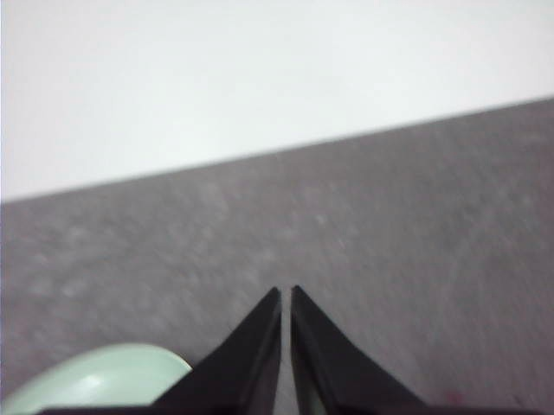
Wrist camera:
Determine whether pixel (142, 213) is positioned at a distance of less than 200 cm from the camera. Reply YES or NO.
YES.
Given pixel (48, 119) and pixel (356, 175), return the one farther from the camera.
pixel (48, 119)
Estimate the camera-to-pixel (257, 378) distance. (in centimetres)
7.7
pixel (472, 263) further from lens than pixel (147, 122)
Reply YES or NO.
NO.
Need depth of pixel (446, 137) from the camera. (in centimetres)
62.4
